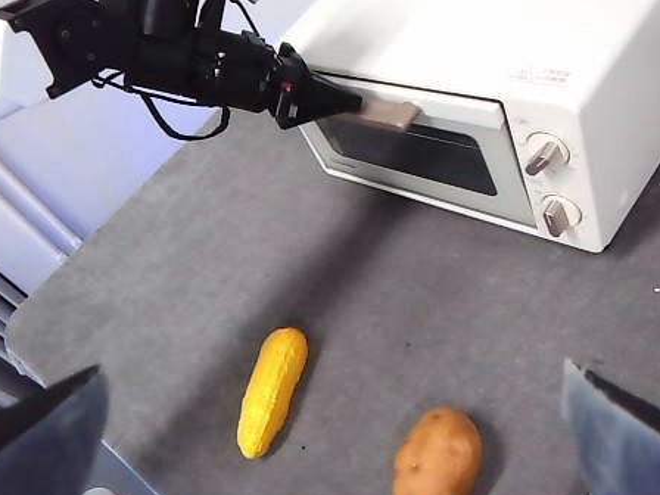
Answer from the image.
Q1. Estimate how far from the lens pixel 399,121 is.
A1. In camera coordinates, pixel 399,121 has a depth of 57.8cm.

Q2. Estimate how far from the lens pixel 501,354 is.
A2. In camera coordinates, pixel 501,354 has a depth of 59.9cm.

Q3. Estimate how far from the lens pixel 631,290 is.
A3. In camera coordinates, pixel 631,290 has a depth of 58.7cm.

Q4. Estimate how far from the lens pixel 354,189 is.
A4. In camera coordinates, pixel 354,189 has a depth of 81.9cm.

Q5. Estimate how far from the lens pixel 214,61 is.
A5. In camera coordinates, pixel 214,61 has a depth of 52.8cm.

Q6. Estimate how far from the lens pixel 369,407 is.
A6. In camera coordinates, pixel 369,407 has a depth of 61.8cm.

